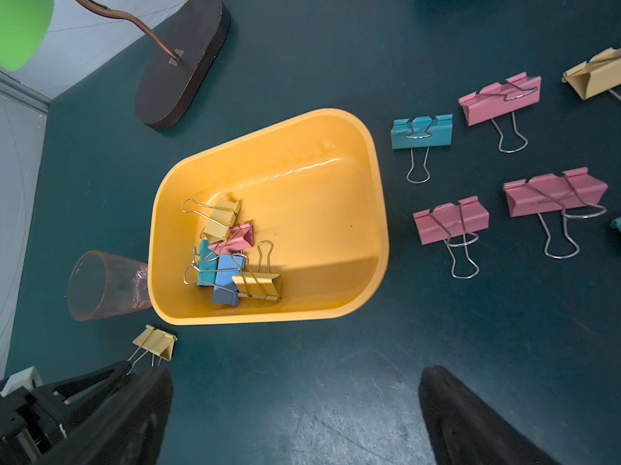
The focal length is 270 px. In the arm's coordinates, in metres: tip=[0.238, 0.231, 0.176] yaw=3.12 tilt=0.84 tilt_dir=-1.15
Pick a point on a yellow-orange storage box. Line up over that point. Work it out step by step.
Yellow-orange storage box: at (313, 184)
Going straight down, the gripper lands at: (370, 341)
Offset right in the picture ≈ -0.049 m
Offset up in the picture ≈ 0.151 m
Picture right, in the arm's axes = (cos(yaw), sin(yaw)) = (cos(3.12), sin(3.12)) = (-1.000, 0.022)
Picture up, in the arm's axes = (-sin(yaw), cos(yaw)) = (-0.022, -1.000)
Move = offset right × picture right + offset up × picture up = -0.049 × (-1.000, 0.022) + 0.151 × (-0.022, -1.000) = (0.046, -0.152) m
Goal = tip + move = (0.238, 0.231) + (0.046, -0.152) = (0.284, 0.079) m
Length of the move = √(0.046² + (-0.152)²) = 0.159 m
Already lined up (within 0.02 m)? 0.159 ≥ 0.02, so no
